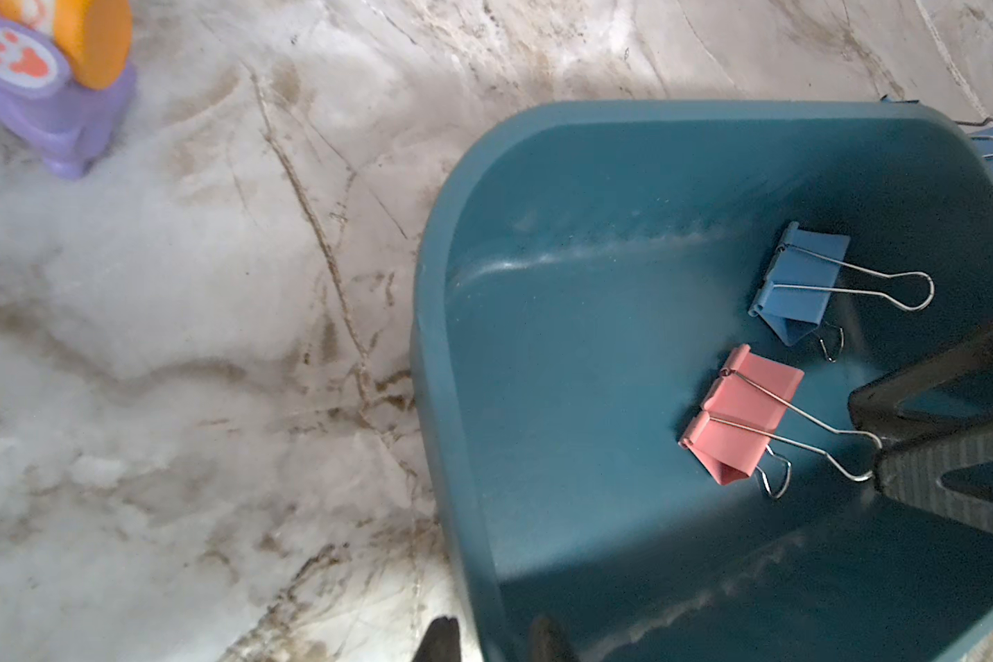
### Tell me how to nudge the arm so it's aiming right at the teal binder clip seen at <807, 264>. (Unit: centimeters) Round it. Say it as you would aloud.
fourteen centimetres to the right, three centimetres up

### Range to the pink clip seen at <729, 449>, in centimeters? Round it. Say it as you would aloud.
eighteen centimetres

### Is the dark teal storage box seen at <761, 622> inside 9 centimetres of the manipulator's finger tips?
no

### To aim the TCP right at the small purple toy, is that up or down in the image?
up

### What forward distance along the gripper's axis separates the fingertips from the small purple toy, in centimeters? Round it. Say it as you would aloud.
five centimetres

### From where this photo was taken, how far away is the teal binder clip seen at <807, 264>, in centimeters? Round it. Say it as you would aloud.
twenty-one centimetres

